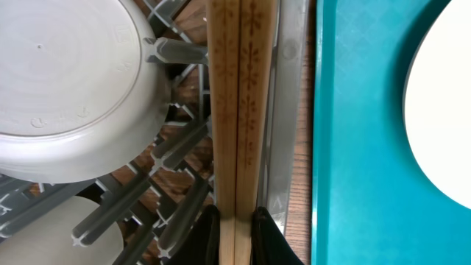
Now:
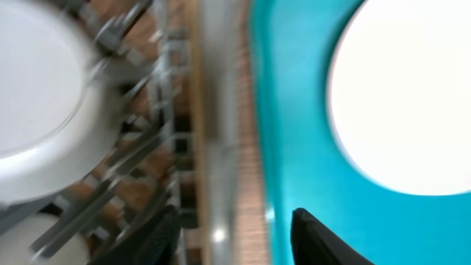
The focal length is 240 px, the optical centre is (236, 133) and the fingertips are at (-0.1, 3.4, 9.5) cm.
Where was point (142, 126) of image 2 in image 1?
[190, 114]
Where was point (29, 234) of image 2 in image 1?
[72, 214]
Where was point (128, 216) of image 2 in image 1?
[164, 207]
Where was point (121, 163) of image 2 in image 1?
[169, 155]
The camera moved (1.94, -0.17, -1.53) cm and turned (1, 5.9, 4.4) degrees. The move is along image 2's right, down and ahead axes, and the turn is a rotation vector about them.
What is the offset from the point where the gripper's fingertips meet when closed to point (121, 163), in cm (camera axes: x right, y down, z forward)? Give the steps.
In image 1: (169, 155)
Lens distortion: small
With the camera's turn undone = (169, 155) rotated by (-1, -5.9, -4.4) degrees = (143, 166)
Parallax in x = 143 − 121 = 22 px
Pixels from centre = 143 − 236 = -93 px
Depth = (focal length × move right − pixels from centre × move ahead) ÷ parallax = (240 × 1.94 − (-93) × (-1.53)) ÷ 22 = (465.6 − 142.29) ÷ 22 = 323.31 ÷ 22 = 14.7 cm
Right of the camera = (x − centre x) × depth ÷ focal length = (121 − 236) × 14.7 ÷ 240 = -7.0 cm
Down from the camera = (y − centre y) × depth ÷ focal length = (163 − 133) × 14.7 ÷ 240 = 1.8 cm
From the fingertips = (right, down, depth) − fingertips = (-7.0, 1.8, 14.7) − (-0.1, 3.4, 9.5) = (-6.9, -1.6, 5.2) cm
Would closing now pinch that exact spot? no
